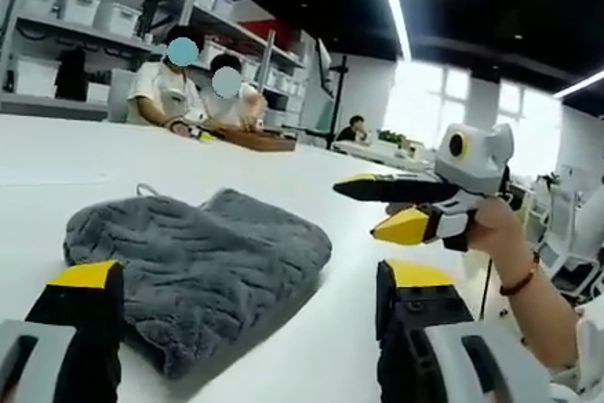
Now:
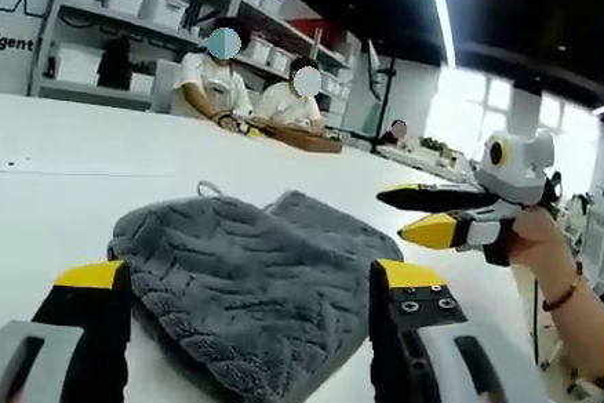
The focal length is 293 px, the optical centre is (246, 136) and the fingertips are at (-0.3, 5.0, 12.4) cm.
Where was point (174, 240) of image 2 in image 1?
[114, 232]
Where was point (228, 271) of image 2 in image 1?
[157, 256]
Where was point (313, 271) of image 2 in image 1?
[230, 254]
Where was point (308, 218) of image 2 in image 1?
[238, 212]
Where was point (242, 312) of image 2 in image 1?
[166, 287]
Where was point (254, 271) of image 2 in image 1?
[179, 255]
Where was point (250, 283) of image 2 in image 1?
[175, 265]
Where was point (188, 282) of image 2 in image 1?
[124, 265]
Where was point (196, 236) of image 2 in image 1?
[132, 229]
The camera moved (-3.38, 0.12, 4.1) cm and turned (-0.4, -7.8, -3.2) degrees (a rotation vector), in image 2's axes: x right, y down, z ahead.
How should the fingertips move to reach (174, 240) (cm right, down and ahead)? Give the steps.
Match in image 1: (114, 232)
Lens distortion: too large to triangulate
Estimated depth ≈ 17.9 cm
Right of the camera ≈ -4.7 cm
Down from the camera ≈ 6.8 cm
From the fingertips = (right, down, depth) − fingertips = (-4.7, 6.8, 17.9) − (-0.3, 5.0, 12.4) = (-4.4, 1.8, 5.5) cm
Between the fingers? no
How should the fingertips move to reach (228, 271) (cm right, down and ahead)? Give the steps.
Match in image 1: (157, 256)
Lens distortion: too large to triangulate
Estimated depth ≈ 17.6 cm
Right of the camera ≈ -1.2 cm
Down from the camera ≈ 8.8 cm
From the fingertips = (right, down, depth) − fingertips = (-1.2, 8.8, 17.6) − (-0.3, 5.0, 12.4) = (-0.9, 3.8, 5.2) cm
Between the fingers? no
